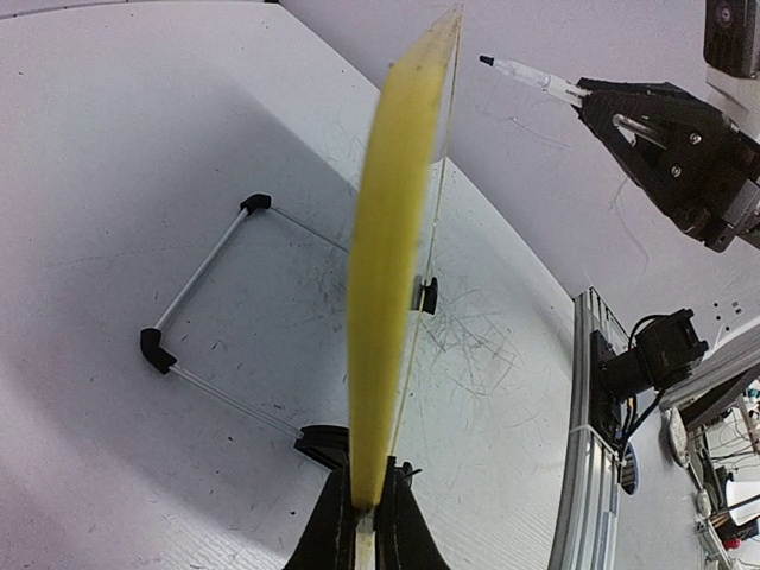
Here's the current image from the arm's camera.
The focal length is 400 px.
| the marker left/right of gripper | right |
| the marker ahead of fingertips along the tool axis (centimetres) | 12.8 |
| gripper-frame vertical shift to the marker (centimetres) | 10.0 up |
